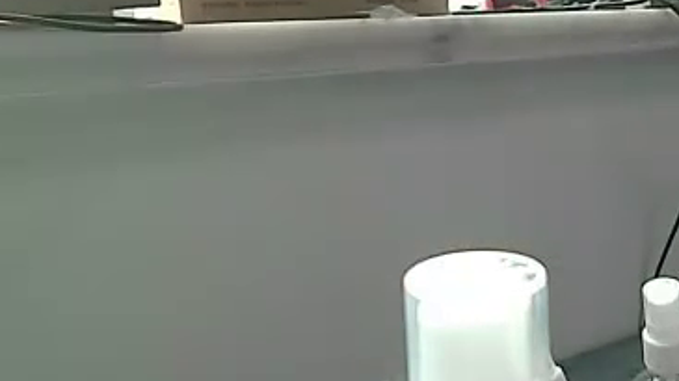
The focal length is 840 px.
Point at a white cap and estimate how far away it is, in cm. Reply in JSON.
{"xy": [670, 355], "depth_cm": 39.6}
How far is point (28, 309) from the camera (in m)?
0.436
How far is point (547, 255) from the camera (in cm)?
66.2
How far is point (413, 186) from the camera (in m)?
0.570
